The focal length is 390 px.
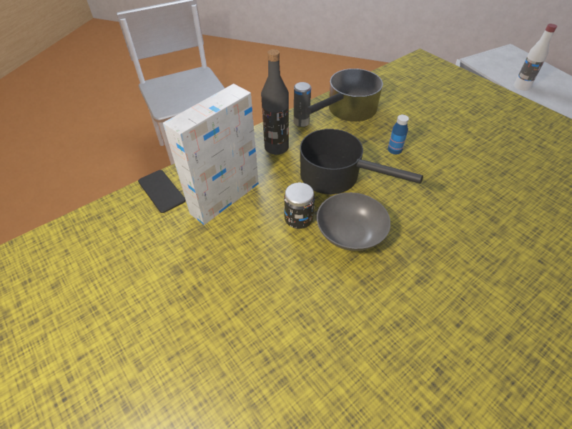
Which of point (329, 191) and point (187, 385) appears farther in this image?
point (329, 191)

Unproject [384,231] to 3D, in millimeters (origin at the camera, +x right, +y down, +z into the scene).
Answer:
(237, 41, 939)

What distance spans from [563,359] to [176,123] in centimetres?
90.6

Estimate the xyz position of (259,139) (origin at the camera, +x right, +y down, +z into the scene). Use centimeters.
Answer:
(-8.4, -23.5, 122.5)

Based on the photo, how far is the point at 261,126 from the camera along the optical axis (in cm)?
127.1

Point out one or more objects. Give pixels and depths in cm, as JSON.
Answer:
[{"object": "box", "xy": [214, 151], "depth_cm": 88.7}, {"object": "pot", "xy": [352, 87], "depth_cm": 136.8}, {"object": "bottle", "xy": [398, 135], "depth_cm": 112.1}]

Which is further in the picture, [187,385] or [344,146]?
[344,146]

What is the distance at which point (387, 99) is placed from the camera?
1367 mm

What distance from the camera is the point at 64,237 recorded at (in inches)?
38.52

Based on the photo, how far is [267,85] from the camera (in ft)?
3.367

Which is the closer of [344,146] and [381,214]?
[381,214]

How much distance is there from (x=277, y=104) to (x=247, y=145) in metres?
0.163

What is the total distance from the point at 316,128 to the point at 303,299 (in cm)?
61.8

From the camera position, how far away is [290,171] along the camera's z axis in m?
1.129

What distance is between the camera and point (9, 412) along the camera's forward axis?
71.4 cm

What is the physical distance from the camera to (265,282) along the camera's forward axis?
34.99 inches

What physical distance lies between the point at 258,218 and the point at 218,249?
136 millimetres

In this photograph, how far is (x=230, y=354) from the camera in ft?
2.558
